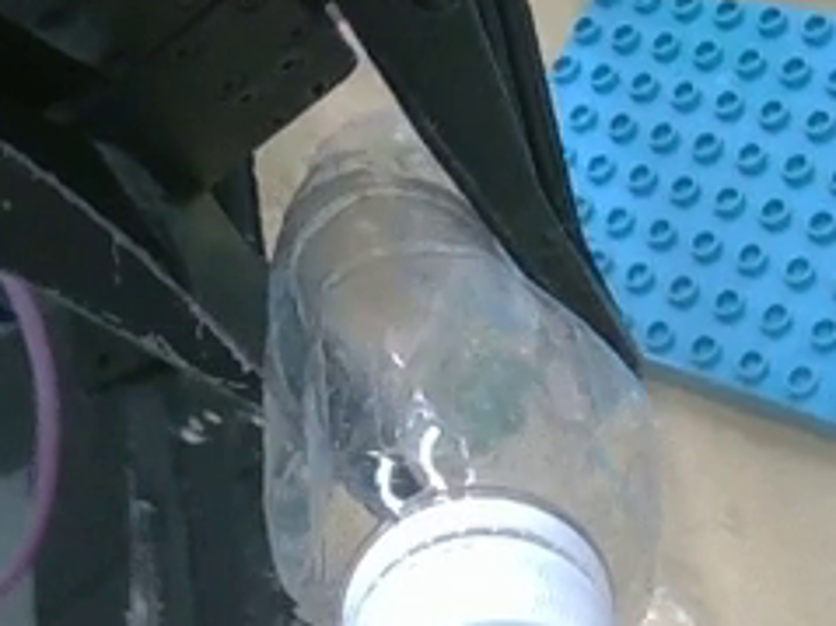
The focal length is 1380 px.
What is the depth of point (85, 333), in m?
0.531
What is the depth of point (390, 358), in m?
0.173
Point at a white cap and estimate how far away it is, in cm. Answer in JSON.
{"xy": [473, 613], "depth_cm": 13.7}
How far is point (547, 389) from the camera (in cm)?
17.1
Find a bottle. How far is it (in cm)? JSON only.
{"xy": [459, 442], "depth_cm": 16.4}
